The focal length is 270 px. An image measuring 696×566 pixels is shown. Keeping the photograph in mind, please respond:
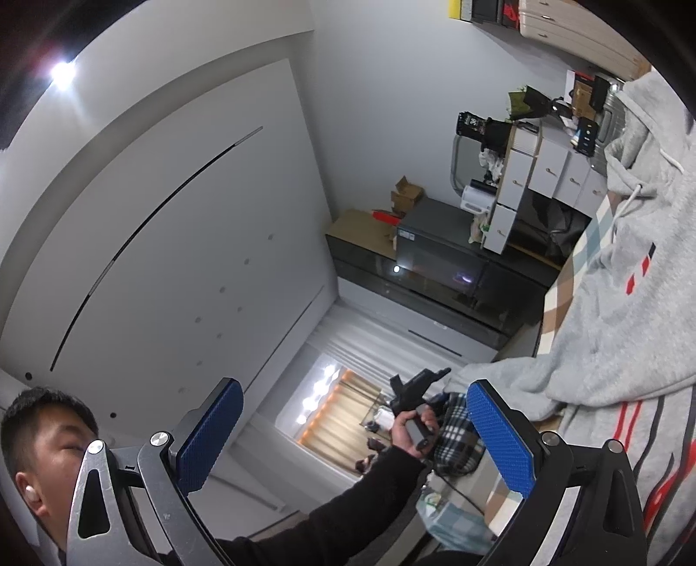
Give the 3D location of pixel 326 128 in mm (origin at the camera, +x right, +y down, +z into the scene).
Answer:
(-268, -1575, 2070)

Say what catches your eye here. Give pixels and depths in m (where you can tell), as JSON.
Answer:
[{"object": "grey hoodie", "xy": [630, 278]}, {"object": "plaid cloth", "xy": [457, 430], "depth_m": 0.465}]

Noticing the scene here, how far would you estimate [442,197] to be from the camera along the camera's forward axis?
205.2 centimetres

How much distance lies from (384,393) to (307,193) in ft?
8.486

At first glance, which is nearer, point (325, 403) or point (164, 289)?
point (164, 289)

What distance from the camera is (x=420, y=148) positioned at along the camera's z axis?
1.790 metres

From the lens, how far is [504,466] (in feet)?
0.246

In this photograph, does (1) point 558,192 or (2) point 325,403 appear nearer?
(1) point 558,192

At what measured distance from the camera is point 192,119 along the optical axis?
1201 mm

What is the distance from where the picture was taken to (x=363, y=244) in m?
2.598

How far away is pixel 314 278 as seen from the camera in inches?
125.55

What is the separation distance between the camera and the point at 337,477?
2.675m

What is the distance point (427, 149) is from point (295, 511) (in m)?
3.975

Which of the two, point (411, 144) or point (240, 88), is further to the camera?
point (411, 144)

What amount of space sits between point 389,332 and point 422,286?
3.649ft

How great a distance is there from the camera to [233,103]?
4.489ft

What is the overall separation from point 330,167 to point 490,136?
1.741 m

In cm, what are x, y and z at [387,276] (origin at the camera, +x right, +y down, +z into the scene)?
(32.4, -24.8, 273.2)
